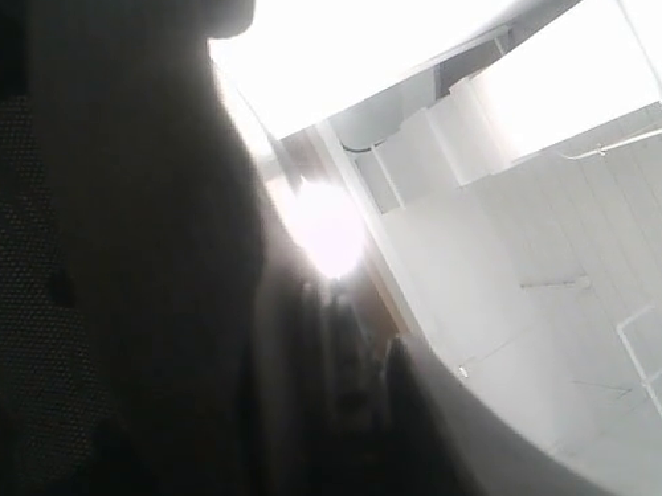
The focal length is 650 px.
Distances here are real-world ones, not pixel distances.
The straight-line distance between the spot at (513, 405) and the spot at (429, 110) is 2.2 m.
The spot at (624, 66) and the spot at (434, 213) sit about 2.3 m from each other.
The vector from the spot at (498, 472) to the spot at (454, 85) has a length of 3.7 m.
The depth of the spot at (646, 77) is 2.6 m.
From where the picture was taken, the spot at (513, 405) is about 4.6 m away.
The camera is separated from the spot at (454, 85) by 3.6 m.
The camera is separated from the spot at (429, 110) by 3.9 m.
